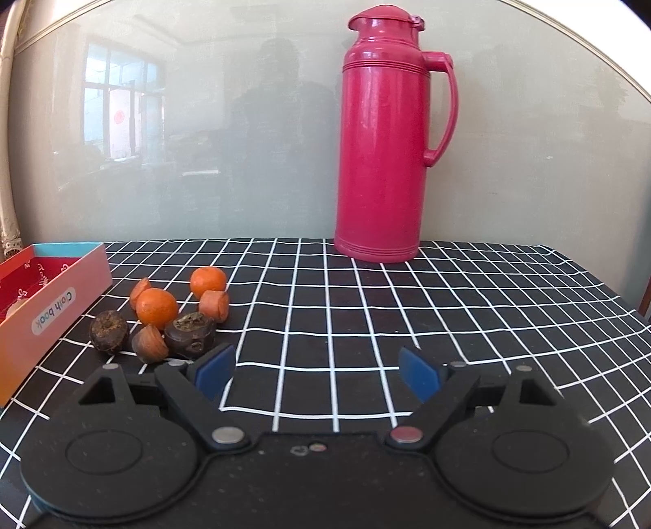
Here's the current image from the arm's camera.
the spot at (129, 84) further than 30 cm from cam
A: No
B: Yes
B
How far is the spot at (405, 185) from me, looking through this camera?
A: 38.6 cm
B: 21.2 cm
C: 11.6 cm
A
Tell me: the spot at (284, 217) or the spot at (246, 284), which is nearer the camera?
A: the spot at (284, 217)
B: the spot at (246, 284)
B
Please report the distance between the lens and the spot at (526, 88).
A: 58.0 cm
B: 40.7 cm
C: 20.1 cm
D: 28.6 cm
B
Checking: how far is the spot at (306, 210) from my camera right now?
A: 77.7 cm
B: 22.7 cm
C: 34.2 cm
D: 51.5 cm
D
